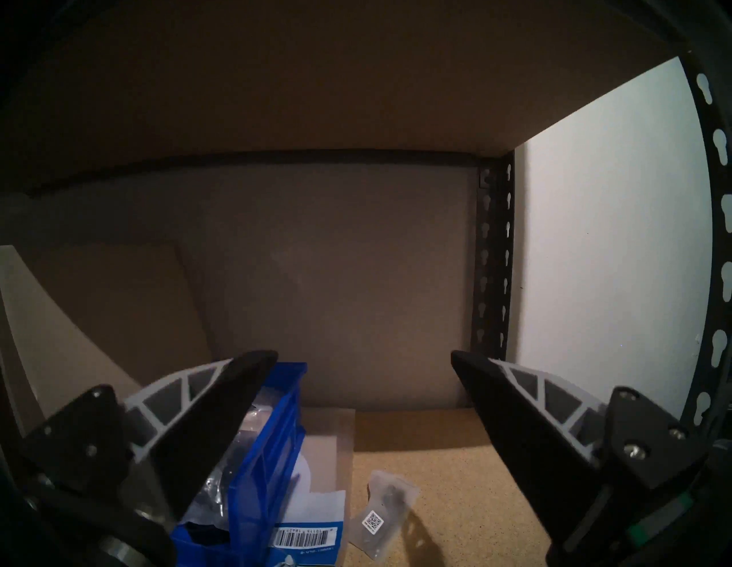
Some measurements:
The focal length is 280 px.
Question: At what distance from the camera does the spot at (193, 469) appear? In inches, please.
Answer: 2.5

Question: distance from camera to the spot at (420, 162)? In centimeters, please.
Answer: 36.8

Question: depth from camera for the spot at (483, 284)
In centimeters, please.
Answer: 39.0

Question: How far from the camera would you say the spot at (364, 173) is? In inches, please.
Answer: 14.6

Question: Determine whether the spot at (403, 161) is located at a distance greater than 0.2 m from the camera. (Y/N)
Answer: Y

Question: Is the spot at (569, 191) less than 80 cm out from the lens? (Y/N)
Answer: Y

